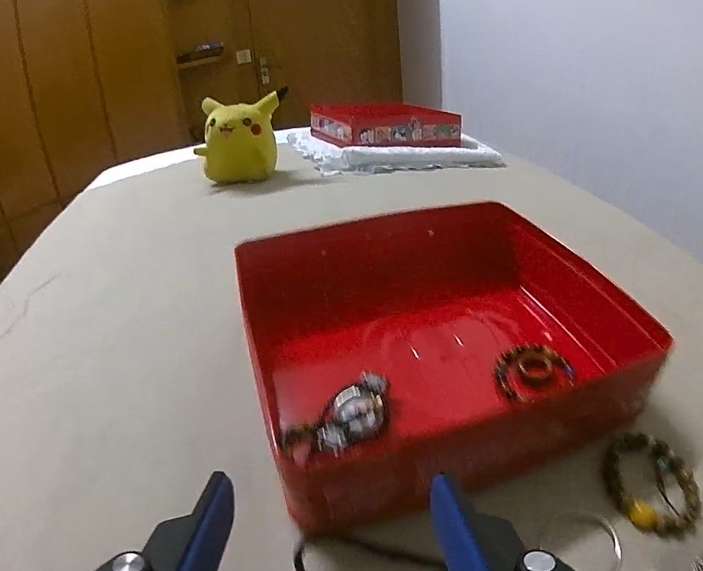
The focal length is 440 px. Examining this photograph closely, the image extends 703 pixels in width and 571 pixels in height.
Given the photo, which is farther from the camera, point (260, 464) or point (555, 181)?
point (555, 181)

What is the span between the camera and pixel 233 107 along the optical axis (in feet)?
2.216

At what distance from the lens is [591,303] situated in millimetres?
298

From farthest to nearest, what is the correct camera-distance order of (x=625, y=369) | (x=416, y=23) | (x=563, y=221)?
(x=416, y=23) → (x=563, y=221) → (x=625, y=369)

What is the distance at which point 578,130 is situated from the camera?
1283 millimetres

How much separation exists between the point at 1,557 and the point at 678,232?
1.429 m

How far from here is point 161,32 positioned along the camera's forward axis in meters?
1.640

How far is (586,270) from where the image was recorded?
0.298m

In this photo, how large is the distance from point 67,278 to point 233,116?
1.179 feet

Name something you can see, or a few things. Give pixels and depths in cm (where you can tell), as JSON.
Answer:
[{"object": "red lid", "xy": [386, 124], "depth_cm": 76.1}, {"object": "Pikachu plush", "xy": [239, 142], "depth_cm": 66.2}, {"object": "dark beaded bracelet", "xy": [534, 373]}, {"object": "white towel", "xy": [403, 156], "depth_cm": 73.2}, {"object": "black cord", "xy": [368, 568]}, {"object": "beige bedcover", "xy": [86, 381], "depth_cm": 30.4}]

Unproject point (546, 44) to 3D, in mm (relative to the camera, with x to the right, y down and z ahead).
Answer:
(703, -912, 1293)

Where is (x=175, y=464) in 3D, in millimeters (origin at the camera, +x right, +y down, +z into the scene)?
(-109, 107, 234)

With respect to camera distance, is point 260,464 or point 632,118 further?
point 632,118

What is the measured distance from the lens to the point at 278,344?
1.094 feet

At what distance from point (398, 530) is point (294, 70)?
275.7 centimetres

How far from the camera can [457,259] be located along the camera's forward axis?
0.407 metres

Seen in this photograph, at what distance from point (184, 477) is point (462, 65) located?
218.2 centimetres

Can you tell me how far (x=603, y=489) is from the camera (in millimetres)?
202
